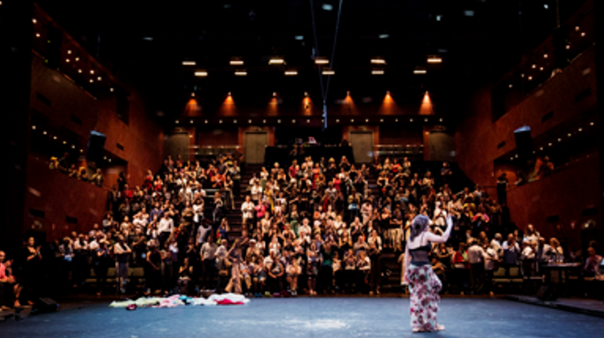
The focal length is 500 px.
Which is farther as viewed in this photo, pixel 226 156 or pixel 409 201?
pixel 226 156

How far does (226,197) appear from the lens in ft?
59.3

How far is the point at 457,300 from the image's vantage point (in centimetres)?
1132

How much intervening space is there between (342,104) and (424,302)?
20.7 meters

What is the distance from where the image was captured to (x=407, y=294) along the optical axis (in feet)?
41.8

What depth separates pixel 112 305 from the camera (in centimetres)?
1013

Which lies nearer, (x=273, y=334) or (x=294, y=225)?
(x=273, y=334)

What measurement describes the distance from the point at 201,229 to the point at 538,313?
9335 millimetres

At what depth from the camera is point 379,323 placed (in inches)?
279

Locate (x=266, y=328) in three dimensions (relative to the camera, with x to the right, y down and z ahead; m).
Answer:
(-0.47, 2.08, 6.54)

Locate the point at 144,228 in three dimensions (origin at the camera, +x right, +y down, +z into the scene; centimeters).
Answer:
(-492, 185, 1558)

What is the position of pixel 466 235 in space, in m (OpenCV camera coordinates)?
(4.54, 1.82, 13.87)

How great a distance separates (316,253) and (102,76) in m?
12.0

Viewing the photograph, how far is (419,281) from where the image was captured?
6438mm

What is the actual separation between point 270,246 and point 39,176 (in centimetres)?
694

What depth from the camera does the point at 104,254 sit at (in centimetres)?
1391

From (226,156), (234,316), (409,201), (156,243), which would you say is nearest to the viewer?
(234,316)

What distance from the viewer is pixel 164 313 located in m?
8.70

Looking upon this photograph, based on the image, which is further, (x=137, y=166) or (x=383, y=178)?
(x=137, y=166)

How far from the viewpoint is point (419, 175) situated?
20.4 metres

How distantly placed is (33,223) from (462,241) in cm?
1224

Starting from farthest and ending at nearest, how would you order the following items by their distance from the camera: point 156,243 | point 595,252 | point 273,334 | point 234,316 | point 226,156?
point 226,156
point 156,243
point 595,252
point 234,316
point 273,334

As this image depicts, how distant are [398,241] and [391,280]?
1.15m
